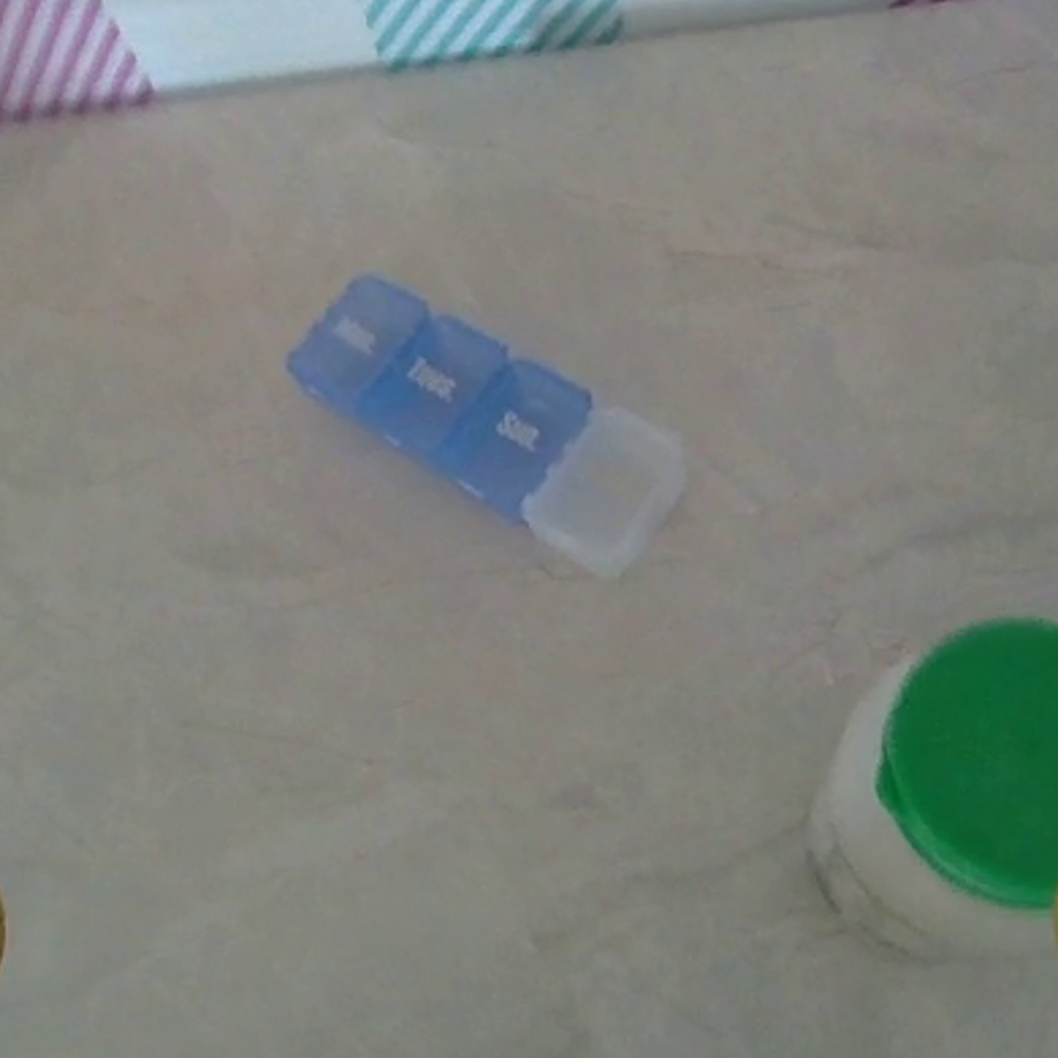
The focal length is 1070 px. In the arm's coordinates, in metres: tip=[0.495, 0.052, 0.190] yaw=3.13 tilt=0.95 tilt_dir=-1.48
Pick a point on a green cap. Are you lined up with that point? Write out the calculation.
Green cap: pixel (999, 779)
Spot straight below the gripper: (634, 986)
Gap right in the picture ≈ 0.059 m
Gap up in the picture ≈ 0.021 m
Picture right, in the arm's axes = (cos(yaw), sin(yaw)) = (cos(3.13), sin(3.13)) = (-1.000, 0.012)
Picture up, in the arm's axes = (-sin(yaw), cos(yaw)) = (-0.012, -1.000)
Move = gap right × picture right + gap up × picture up = 0.059 × (-1.000, 0.012) + 0.021 × (-0.012, -1.000) = (-0.059, -0.020) m
Goal = tip + move = (0.495, 0.052) + (-0.059, -0.020) = (0.436, 0.032) m
Length of the move = √((-0.059)² + (-0.020)²) = 0.062 m
Lined up (within 0.02 m)? 0.062 ≥ 0.02, so no
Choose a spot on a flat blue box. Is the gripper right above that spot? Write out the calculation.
Flat blue box: pixel (481, 421)
Spot straight below the gripper: (634, 986)
Gap right in the picture ≈ -0.032 m
Gap up in the picture ≈ 0.137 m
Picture right, in the arm's axes = (cos(yaw), sin(yaw)) = (cos(3.13), sin(3.13)) = (-1.000, 0.012)
Picture up, in the arm's axes = (-sin(yaw), cos(yaw)) = (-0.012, -1.000)
Move = gap right × picture right + gap up × picture up = -0.032 × (-1.000, 0.012) + 0.137 × (-0.012, -1.000) = (0.030, -0.137) m
Goal = tip + move = (0.495, 0.052) + (0.030, -0.137) = (0.525, -0.085) m
Length of the move = √(0.030² + (-0.137)²) = 0.140 m
Lined up (within 0.02 m)? 0.140 ≥ 0.02, so no
